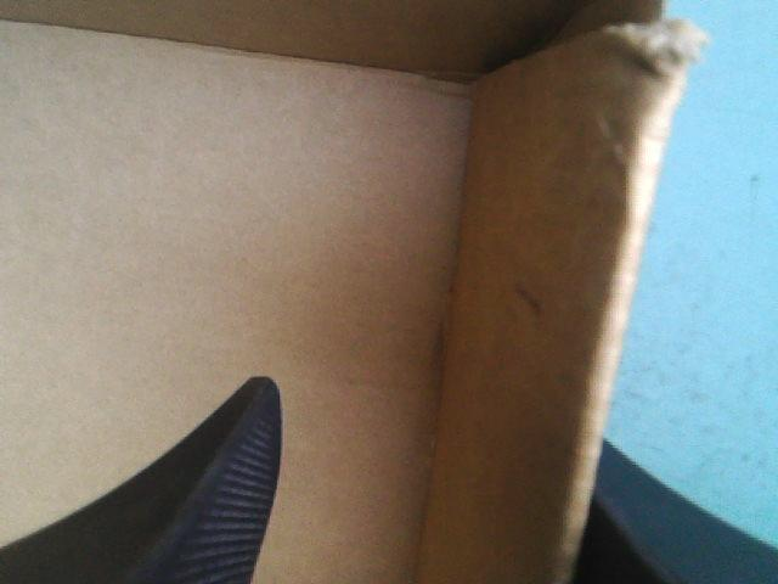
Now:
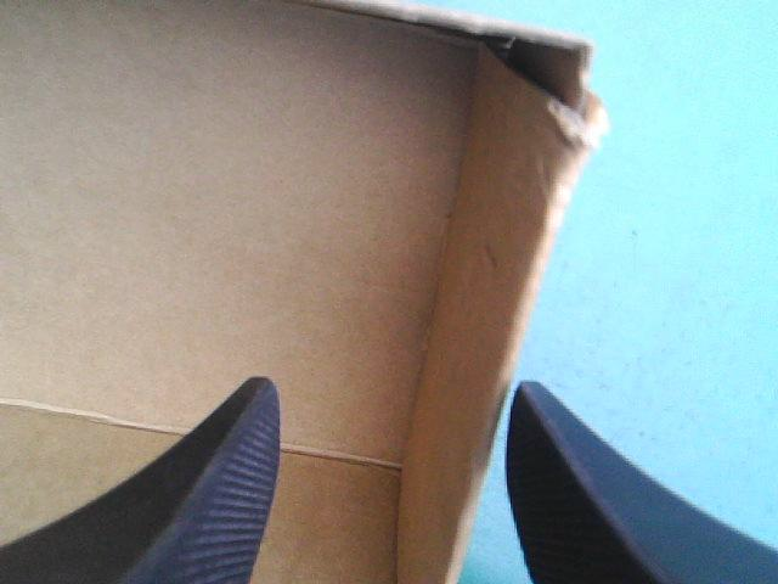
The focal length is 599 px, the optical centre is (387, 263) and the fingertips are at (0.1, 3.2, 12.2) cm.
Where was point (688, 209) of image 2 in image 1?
out of view
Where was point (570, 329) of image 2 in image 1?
[653, 319]
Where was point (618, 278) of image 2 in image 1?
[725, 245]
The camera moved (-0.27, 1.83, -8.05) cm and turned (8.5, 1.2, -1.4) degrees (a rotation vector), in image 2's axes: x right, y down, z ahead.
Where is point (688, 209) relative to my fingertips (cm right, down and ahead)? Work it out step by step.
Same point in image 1: out of view, so can't triangulate
Depth by eye ≈ 27.0 cm
Right of the camera ≈ 13.4 cm
Down from the camera ≈ -2.4 cm
From the fingertips = (right, down, depth) − fingertips = (13.4, -2.4, 27.0) − (0.1, 3.2, 12.2) = (13.3, -5.6, 14.8) cm
Between the fingers? no
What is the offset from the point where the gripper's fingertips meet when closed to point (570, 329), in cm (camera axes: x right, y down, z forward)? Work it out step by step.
Same point in image 1: (653, 319)
Lens distortion: small
Corrected for the turn = (653, 319) rotated by (-8.5, -1.2, 1.4) degrees = (642, 416)
Parallax in y = 416 − 329 = 87 px
Pixels from centre = 416 − 263 = 153 px
Depth = (focal length × move down − pixels from centre × move ahead) / parallax = (599 × 1.83 − 153 × (-8.05)) / 87 = (1096.17 − (-1231.65)) / 87 = 2327.82 / 87 = 26.8 cm
Right of the camera = (x − centre x) × depth / focal length = (570 − 387) × 26.8 / 599 = 8.2 cm
Down from the camera = (y − centre y) × depth / focal length = (329 − 263) × 26.8 / 599 = 3.0 cm
From the fingertips = (right, down, depth) − fingertips = (8.2, 3.0, 26.8) − (0.1, 3.2, 12.2) = (8.1, -0.2, 14.6) cm
Between the fingers? no
